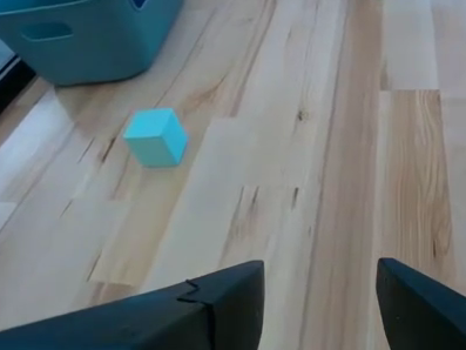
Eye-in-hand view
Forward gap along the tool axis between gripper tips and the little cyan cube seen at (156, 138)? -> 16.5 centimeters
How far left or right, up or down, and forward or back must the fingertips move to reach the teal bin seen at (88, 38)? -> 17.8 centimeters left, then 8.4 centimeters up, then 25.4 centimeters forward
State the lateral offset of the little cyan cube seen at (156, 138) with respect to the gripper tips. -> 9.8 centimeters left
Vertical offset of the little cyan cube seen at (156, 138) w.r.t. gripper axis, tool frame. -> 1.4 centimeters up
